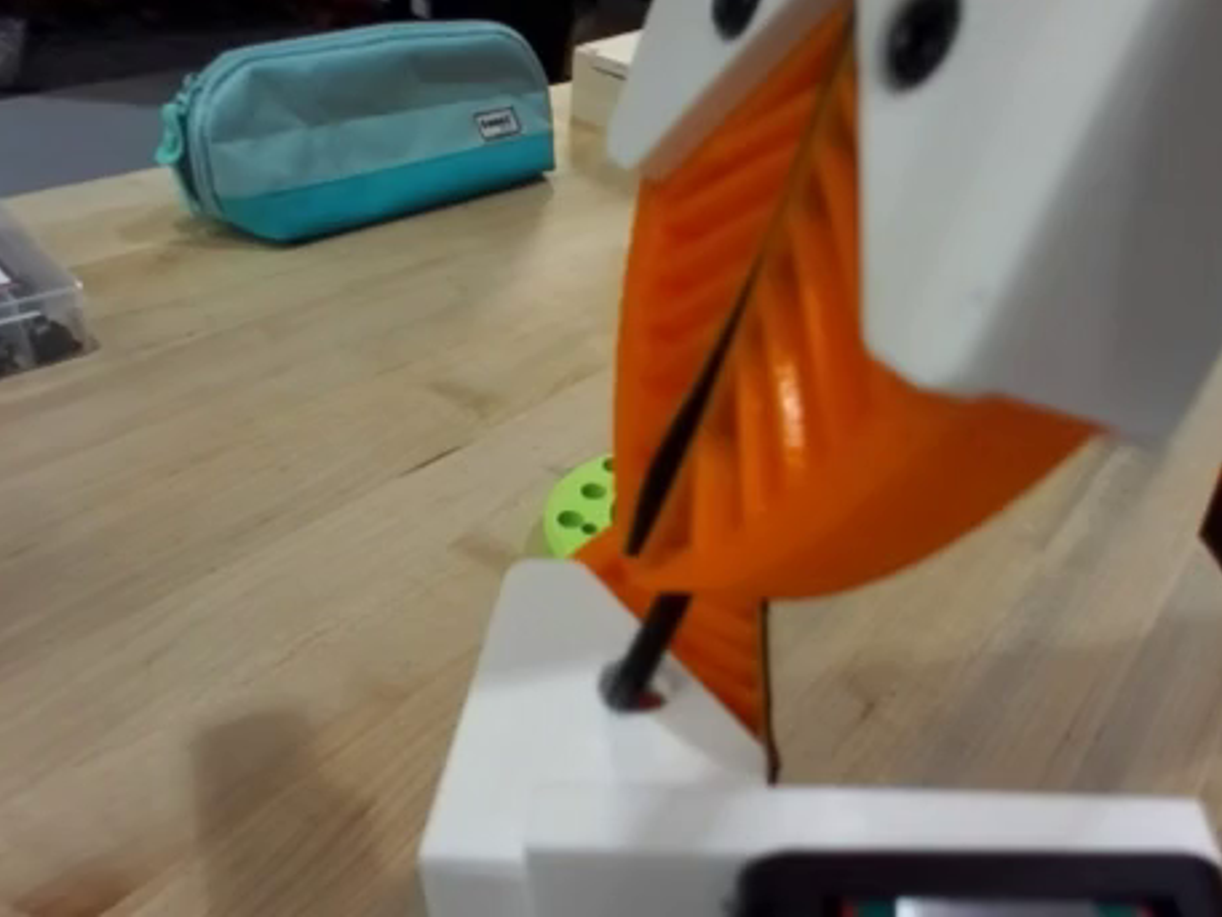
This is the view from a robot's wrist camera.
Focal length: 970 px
> Planning a pinch grasp: is the teal pouch narrower than the 20 cm finger gap? Return JSON.
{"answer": true}
> How long is the teal pouch? Use cm. Return JSON.
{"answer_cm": 22.3}
> Give the depth of the teal pouch relative to the camera. Use cm. Return JSON.
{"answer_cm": 53.5}
